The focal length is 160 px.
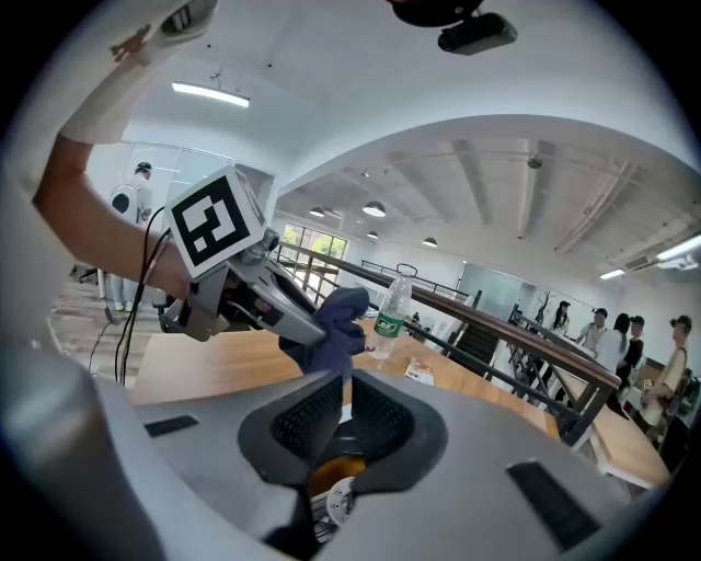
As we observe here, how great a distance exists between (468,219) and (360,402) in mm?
6035

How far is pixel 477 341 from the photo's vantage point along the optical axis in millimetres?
3874

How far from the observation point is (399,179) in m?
3.620

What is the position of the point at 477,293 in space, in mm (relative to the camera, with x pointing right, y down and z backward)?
(4274, 166, -4736)

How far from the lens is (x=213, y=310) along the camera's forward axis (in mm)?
111

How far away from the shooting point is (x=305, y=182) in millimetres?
2546

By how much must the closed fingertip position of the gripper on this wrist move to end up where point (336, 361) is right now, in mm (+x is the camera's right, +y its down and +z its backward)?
(-7, 27, -67)

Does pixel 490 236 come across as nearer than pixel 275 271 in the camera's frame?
No

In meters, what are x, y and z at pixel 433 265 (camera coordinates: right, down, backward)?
(3.066, -0.818, -5.634)

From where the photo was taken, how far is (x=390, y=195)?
4560 millimetres

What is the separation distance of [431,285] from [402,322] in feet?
19.317

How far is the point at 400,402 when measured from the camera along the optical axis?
0.215 feet

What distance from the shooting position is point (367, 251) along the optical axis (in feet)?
24.271

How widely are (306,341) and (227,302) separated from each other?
8.6 centimetres

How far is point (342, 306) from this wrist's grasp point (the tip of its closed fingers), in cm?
9.3

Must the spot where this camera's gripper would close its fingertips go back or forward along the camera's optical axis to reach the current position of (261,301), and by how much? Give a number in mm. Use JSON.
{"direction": "forward", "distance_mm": 28}

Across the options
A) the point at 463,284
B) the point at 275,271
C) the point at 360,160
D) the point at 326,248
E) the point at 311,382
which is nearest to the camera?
the point at 311,382

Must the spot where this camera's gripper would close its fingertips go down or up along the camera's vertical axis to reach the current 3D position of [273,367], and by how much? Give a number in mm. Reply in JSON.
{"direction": "down", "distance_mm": 147}

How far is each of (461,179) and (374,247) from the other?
181.95 inches

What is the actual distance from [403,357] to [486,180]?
165.31 inches

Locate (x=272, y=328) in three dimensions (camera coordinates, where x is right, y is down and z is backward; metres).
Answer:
(-0.072, 0.038, -0.145)

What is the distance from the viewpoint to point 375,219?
20.960 ft

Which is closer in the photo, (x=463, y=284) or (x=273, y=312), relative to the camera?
(x=273, y=312)

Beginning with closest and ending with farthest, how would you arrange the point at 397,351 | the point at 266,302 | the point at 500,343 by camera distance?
the point at 266,302
the point at 397,351
the point at 500,343

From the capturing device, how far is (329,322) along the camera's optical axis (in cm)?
18.5

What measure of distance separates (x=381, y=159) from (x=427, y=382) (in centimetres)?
411.3

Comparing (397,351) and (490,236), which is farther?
(490,236)
